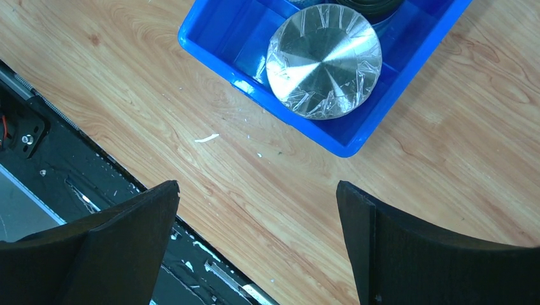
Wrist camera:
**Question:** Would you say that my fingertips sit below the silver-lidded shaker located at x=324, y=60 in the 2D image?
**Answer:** yes

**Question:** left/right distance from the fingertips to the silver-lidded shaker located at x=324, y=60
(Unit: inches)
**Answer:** right by 1.6 in

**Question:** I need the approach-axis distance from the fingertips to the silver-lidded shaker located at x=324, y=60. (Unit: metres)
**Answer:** 0.065 m

